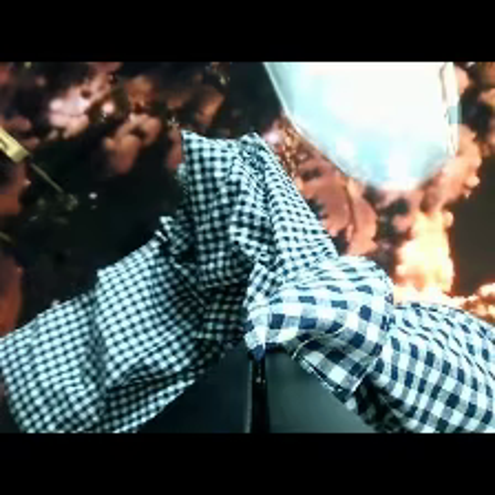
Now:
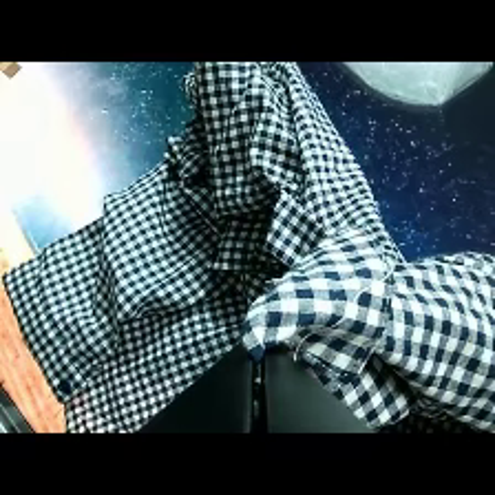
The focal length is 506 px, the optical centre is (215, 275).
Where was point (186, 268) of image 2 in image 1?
[173, 337]
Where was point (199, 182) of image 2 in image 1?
[188, 258]
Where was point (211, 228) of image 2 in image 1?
[197, 301]
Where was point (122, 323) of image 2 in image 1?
[110, 390]
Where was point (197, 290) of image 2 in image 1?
[183, 359]
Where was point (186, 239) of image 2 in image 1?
[174, 311]
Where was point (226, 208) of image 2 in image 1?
[209, 281]
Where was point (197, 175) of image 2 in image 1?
[187, 252]
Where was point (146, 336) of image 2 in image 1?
[132, 403]
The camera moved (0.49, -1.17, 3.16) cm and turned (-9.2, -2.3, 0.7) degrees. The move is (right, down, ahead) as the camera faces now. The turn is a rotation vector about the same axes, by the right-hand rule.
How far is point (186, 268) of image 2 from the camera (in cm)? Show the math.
Match in image 1: (173, 337)
Lens distortion: small
Without the rotation = (173, 337) rotated by (9.2, 2.3, -0.7) degrees = (194, 256)
Disparity in y = 256 - 268 = -12 px
Pixels from centre = 256 - 275 = -19 px
Depth = (focal length · move down - pixels from centre · move ahead) / disparity = (506 · (-1.17) - (-19) · 3.16) / (-12) = (-592.02 - (-60.04)) / (-12) = -531.98 / (-12) = 44.3 cm
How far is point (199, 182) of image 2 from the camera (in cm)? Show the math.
Match in image 1: (188, 258)
Lens distortion: small
Without the rotation = (188, 258) rotated by (9.2, 2.3, -0.7) degrees = (207, 176)
Disparity in x = 207 - 199 = 8 px, too small to triangulate
Estimated depth ≈ 45.7 cm
